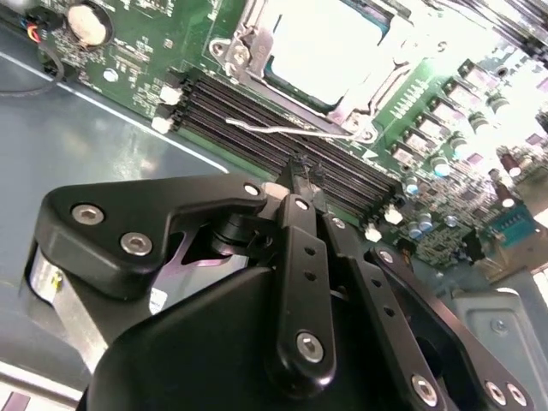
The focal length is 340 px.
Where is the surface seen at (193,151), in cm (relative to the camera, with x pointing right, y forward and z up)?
(-5.0, 21.5, 3.3)

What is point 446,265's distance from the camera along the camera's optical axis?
0.247 metres

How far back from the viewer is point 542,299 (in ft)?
0.587

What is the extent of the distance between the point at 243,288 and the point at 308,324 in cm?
1.8

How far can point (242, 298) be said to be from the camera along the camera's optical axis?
7.5 cm

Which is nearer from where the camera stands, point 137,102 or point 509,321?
point 509,321

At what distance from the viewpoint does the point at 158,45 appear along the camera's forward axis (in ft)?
0.595

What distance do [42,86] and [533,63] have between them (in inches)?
9.81

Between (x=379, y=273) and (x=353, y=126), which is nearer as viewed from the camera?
(x=379, y=273)

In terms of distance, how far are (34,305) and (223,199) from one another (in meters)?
0.052

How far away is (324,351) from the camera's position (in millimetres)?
63

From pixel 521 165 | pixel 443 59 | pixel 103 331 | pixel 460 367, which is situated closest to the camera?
pixel 103 331

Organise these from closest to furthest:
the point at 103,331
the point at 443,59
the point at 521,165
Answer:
1. the point at 103,331
2. the point at 443,59
3. the point at 521,165

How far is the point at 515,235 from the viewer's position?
206 millimetres

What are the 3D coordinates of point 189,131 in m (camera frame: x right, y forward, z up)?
(-0.051, 0.210, 0.045)

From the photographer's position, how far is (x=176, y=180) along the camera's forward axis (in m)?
0.097

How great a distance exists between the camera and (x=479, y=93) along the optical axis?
0.167 meters

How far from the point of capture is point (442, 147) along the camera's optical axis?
0.190m

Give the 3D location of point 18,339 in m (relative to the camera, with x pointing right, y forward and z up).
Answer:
(-0.085, 0.112, -0.045)

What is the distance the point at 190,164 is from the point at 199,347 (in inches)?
6.32

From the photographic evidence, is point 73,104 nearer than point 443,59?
No

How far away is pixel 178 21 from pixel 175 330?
16.3cm

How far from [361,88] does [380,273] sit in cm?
10.7
